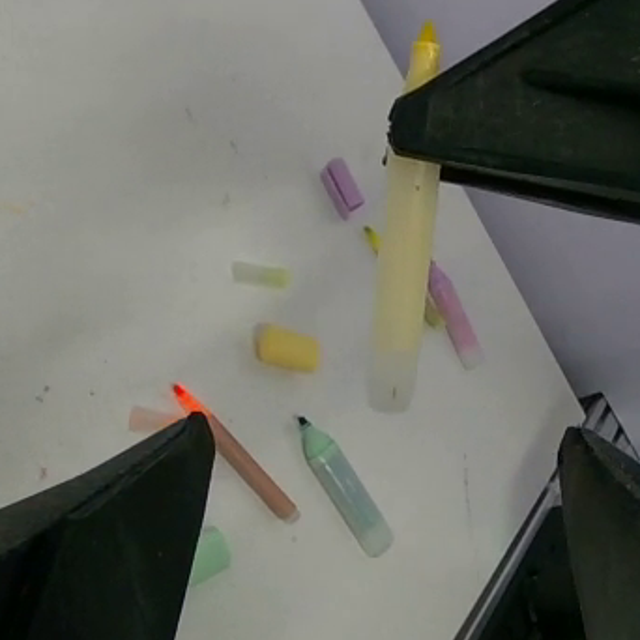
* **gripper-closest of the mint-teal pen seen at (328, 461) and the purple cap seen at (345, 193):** the mint-teal pen
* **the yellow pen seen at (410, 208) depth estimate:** 19 centimetres
